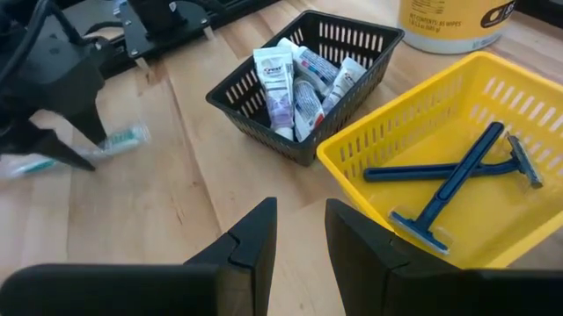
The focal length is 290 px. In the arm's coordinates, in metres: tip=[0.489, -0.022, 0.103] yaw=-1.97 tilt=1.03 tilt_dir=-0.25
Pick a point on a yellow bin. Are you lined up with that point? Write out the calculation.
Yellow bin: pixel (440, 132)
Spot straight below the gripper: (332, 283)
Offset right in the image ~ 0.104 m
Offset up in the image ~ 0.114 m
Image right, in the arm's axes = (cos(yaw), sin(yaw)) = (cos(-1.97), sin(-1.97)) = (-0.389, -0.921)
Image up, in the arm's axes = (-sin(yaw), cos(yaw)) = (0.921, -0.389)
Move = offset right * image right + offset up * image up = 0.104 * (-0.389, -0.921) + 0.114 * (0.921, -0.389) = (0.065, -0.140) m
Target = tip + move = (0.489, -0.022) + (0.065, -0.140) = (0.554, -0.162) m
Distance to move = sqrt(0.065**2 + (-0.140)**2) = 0.154 m
Lined up (within 0.02 m)? 0.154 >= 0.02, so no
